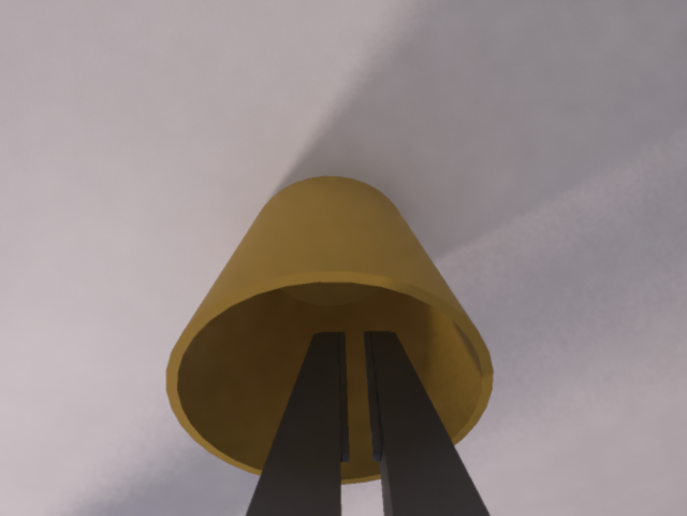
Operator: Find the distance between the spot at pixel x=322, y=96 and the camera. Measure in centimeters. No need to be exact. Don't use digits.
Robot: Sixteen centimetres
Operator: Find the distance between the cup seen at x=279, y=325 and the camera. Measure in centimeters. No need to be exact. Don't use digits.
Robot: Nineteen centimetres
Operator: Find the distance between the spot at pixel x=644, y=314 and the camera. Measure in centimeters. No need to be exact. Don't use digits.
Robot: Twenty-two centimetres
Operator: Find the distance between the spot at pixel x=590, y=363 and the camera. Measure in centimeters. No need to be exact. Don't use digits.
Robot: Twenty-four centimetres
